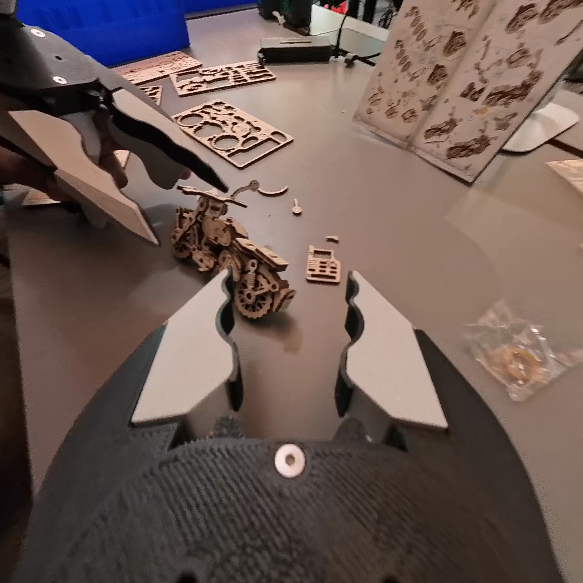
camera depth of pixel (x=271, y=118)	35.1 centimetres
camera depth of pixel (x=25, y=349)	17.7 centimetres
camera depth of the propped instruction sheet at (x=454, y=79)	25.7 centimetres
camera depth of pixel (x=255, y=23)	59.2 centimetres
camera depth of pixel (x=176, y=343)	8.3 centimetres
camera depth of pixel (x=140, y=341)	18.0 centimetres
